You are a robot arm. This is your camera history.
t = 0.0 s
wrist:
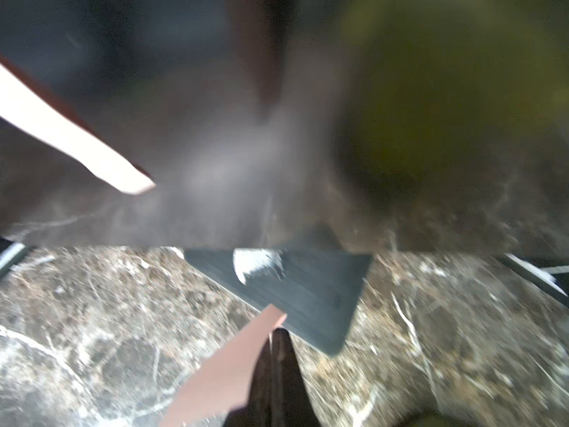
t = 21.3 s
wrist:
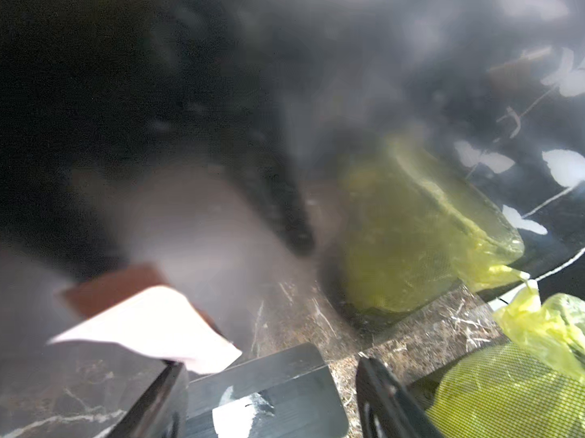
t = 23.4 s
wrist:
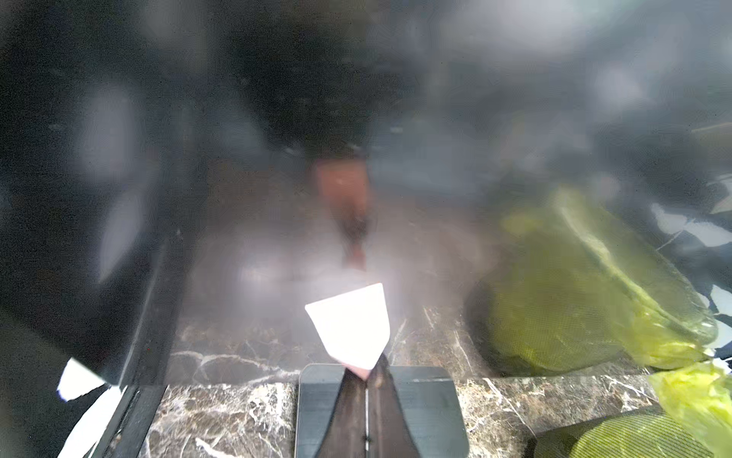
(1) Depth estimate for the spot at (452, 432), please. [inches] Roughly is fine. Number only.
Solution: 15
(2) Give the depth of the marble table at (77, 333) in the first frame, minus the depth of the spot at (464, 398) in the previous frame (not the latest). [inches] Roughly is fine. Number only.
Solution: -4
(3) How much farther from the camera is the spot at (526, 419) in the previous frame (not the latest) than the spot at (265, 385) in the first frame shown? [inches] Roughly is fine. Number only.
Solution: 10
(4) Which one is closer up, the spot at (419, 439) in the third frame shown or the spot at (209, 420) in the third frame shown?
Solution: spot at (209, 420) in the third frame shown
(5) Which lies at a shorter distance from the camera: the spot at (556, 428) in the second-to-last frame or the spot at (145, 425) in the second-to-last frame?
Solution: spot at (145, 425) in the second-to-last frame
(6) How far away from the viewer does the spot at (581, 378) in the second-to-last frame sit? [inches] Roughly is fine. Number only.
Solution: 11
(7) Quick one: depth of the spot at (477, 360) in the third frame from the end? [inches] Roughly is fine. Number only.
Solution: 15
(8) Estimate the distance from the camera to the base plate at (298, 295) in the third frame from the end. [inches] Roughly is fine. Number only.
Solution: 14
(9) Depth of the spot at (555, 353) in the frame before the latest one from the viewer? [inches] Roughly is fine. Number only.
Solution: 12
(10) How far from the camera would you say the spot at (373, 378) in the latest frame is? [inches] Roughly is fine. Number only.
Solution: 3
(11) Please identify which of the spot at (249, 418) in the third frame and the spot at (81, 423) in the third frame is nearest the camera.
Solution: spot at (81, 423) in the third frame
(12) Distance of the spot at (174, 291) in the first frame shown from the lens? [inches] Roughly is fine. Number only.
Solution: 13
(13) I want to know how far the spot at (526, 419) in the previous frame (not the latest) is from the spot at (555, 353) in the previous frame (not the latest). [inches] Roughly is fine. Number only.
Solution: 3
